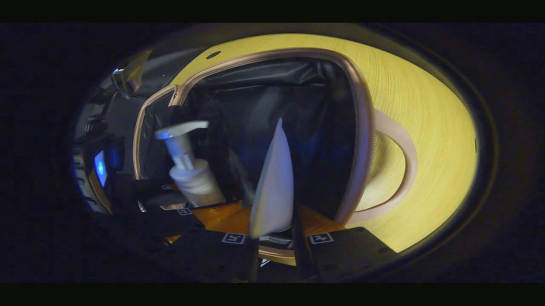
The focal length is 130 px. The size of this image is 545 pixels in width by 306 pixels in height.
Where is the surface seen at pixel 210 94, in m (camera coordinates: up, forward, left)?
(0.127, 0.161, 0.103)

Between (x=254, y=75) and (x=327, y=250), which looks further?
(x=254, y=75)

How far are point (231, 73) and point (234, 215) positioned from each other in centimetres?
19.3

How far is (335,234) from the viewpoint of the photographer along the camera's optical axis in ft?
0.227

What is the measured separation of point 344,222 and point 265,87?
0.210 m

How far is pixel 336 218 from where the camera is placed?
0.321ft

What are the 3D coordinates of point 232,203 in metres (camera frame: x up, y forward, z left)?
(-0.055, 0.141, 0.048)

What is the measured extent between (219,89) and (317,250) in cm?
24.5

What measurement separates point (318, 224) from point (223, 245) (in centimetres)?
7.8

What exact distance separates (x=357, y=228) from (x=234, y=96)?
237 millimetres

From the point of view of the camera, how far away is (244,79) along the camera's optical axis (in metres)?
0.133

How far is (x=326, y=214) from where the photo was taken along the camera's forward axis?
0.116 metres

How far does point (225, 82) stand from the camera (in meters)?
0.138

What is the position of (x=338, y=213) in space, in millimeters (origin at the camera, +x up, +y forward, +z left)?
(-52, 97, -60)

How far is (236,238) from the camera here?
2.76 inches

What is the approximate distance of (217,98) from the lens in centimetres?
16.9

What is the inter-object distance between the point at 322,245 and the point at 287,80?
193 millimetres

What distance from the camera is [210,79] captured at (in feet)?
0.413

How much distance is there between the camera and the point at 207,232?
0.230 feet
